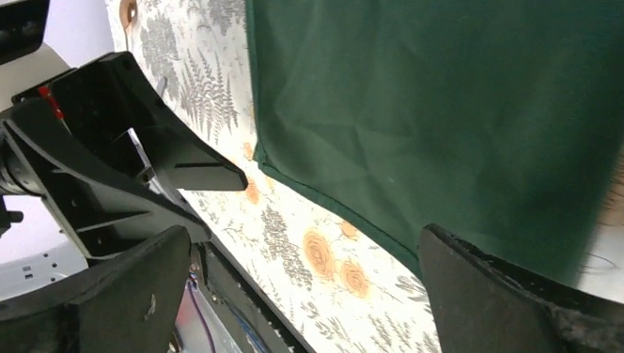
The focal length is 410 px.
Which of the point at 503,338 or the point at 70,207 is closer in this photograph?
the point at 503,338

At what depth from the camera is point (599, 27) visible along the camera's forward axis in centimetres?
12.4

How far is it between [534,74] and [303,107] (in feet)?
0.493

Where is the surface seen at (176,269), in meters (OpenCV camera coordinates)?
(-0.044, 0.030, 0.130)

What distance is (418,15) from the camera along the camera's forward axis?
0.585ft

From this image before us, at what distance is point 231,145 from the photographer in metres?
0.394

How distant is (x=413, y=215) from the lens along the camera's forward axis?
0.690 ft

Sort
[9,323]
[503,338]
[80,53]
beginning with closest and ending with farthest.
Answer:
[9,323] < [503,338] < [80,53]

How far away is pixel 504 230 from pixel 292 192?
17.7cm

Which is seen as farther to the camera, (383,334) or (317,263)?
(317,263)

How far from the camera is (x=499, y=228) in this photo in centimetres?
17.0

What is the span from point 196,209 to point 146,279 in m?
0.460

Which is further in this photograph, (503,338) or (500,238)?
(500,238)

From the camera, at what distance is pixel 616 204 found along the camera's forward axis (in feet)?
0.445

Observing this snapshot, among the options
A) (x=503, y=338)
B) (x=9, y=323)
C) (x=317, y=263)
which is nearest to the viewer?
(x=9, y=323)

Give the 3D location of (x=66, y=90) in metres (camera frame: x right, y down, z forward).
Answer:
(-0.146, -0.051, 0.239)

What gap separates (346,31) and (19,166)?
0.217 meters

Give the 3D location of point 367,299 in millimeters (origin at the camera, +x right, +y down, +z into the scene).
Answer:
(37, 82, 271)

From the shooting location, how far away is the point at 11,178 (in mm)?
260

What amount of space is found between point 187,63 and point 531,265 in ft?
1.263

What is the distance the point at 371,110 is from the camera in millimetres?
218

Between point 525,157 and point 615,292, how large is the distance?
56 mm

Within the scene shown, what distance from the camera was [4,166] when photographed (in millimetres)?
257
